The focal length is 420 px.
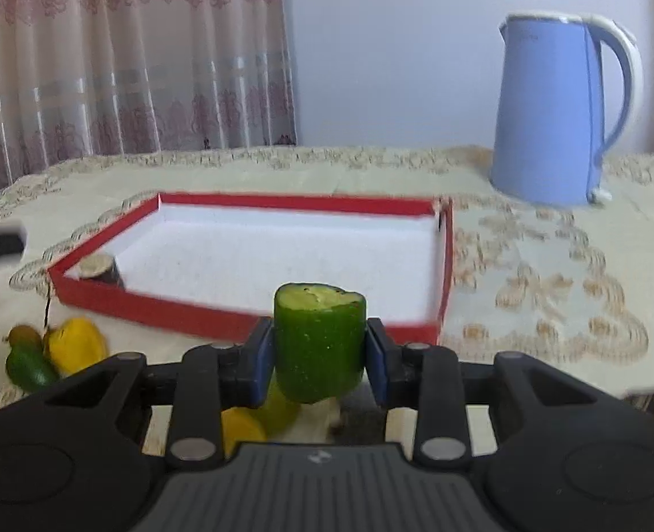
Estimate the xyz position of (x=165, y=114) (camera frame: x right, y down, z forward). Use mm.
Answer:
(-462, -424, 1096)

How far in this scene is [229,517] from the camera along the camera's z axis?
1.81 inches

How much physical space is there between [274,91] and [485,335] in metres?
1.35

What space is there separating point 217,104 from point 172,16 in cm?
33.6

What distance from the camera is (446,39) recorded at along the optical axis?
1078mm

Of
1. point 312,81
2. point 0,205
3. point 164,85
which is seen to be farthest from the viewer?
point 312,81

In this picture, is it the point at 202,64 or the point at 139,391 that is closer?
the point at 139,391

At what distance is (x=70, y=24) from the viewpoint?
795 mm

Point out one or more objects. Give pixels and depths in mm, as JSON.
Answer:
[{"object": "green cucumber chunk", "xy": [318, 341], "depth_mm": 118}, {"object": "blue kettle", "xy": [561, 112], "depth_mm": 416}]

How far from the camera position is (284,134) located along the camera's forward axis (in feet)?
4.89

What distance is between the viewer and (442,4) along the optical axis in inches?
40.65

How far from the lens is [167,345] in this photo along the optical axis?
28.2 cm

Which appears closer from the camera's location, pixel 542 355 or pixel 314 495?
pixel 314 495

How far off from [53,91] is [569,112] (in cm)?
112.3

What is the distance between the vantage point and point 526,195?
0.48 m

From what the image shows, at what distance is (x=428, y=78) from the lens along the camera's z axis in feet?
3.82

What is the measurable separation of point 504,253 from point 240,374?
0.33 m

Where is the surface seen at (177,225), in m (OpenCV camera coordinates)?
(-0.167, -0.044, 0.457)
